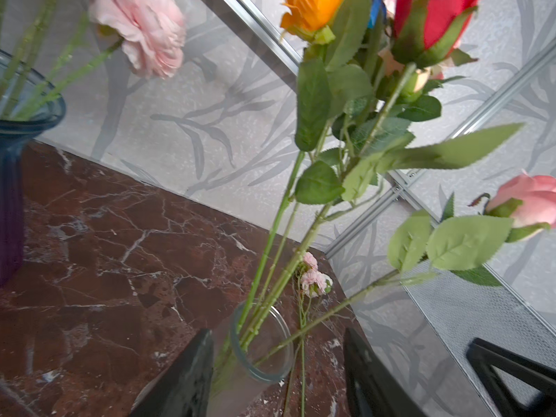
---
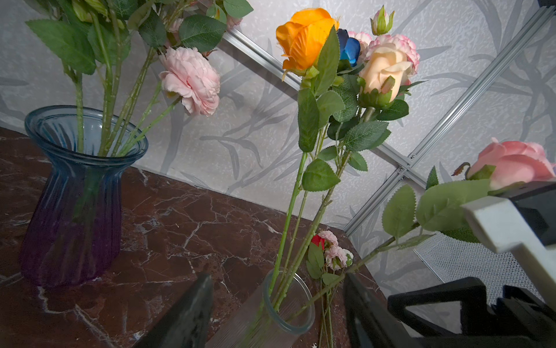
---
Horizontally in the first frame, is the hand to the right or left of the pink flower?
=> left
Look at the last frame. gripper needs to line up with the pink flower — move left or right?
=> left
